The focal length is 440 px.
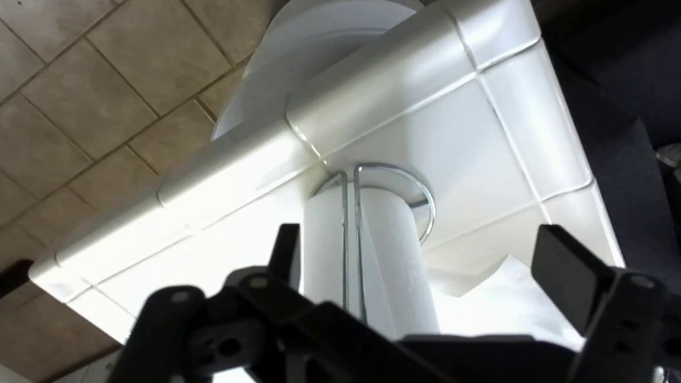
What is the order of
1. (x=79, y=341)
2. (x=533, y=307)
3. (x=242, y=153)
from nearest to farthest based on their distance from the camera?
1. (x=242, y=153)
2. (x=533, y=307)
3. (x=79, y=341)

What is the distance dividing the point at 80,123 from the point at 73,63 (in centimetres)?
19.1

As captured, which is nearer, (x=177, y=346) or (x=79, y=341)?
(x=177, y=346)

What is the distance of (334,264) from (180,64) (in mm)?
1121

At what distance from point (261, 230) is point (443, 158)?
194 mm

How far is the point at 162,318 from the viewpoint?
9.8 cm

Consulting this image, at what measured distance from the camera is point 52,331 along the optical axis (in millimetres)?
1871

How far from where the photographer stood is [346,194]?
395mm

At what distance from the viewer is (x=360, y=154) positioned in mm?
394

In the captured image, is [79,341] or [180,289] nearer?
[180,289]

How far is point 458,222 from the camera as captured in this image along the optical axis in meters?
0.440

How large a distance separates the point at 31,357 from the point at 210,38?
1.758 meters

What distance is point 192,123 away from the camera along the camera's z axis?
1.358 meters

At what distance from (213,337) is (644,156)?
2.827 feet

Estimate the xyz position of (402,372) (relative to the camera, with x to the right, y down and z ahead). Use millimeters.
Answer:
(11, 31, 75)

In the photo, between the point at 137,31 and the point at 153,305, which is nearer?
the point at 153,305

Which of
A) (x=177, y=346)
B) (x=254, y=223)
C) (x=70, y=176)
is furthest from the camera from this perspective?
(x=70, y=176)

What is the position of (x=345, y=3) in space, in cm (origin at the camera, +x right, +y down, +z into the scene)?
(1.0, -39.0, 90.1)

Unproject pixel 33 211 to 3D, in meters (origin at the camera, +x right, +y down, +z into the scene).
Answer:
(-1.089, 0.073, 1.531)

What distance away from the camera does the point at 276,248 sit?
13.6cm

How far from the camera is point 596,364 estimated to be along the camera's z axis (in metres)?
0.078

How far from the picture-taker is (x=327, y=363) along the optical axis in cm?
8.4

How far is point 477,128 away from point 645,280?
27.7 cm
